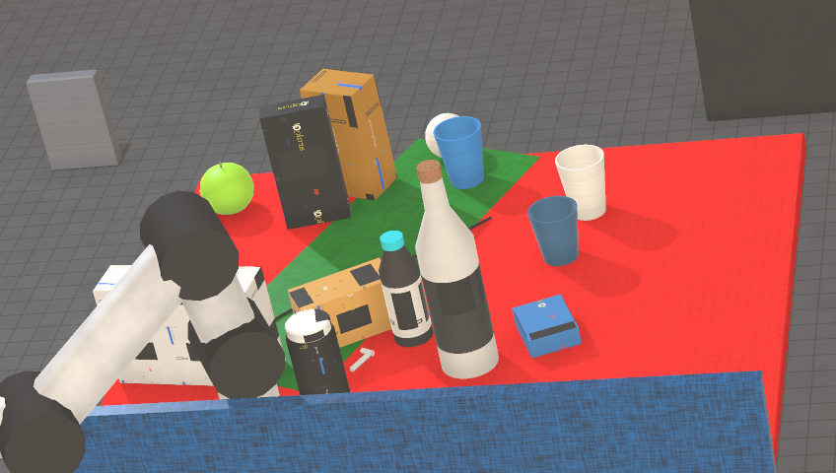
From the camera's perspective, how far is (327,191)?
12.697 feet

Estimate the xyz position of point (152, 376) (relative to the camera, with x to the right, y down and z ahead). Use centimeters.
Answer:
(-35.5, 18.8, 361.6)

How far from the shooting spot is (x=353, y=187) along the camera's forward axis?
3931mm

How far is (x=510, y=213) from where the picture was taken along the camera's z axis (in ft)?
12.548

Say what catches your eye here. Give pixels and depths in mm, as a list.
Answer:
- box (356, 130): 3864 mm

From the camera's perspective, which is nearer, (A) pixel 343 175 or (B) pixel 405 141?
(A) pixel 343 175

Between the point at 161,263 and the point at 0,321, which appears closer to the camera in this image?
the point at 161,263

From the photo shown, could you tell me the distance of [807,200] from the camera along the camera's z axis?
532.6 cm

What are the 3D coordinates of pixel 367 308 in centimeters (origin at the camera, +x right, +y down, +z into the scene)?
(-6.8, 9.6, 360.0)

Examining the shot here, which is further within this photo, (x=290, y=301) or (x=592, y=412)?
(x=290, y=301)

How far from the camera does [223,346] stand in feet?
10.845

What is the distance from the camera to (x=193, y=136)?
237.25 inches

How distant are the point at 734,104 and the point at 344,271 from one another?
215.6 cm

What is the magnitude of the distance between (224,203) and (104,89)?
2.436m

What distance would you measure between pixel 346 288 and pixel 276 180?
0.320 m

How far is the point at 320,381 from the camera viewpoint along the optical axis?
3.427 meters

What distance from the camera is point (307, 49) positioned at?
628.1 centimetres

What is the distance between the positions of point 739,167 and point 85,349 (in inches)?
42.11
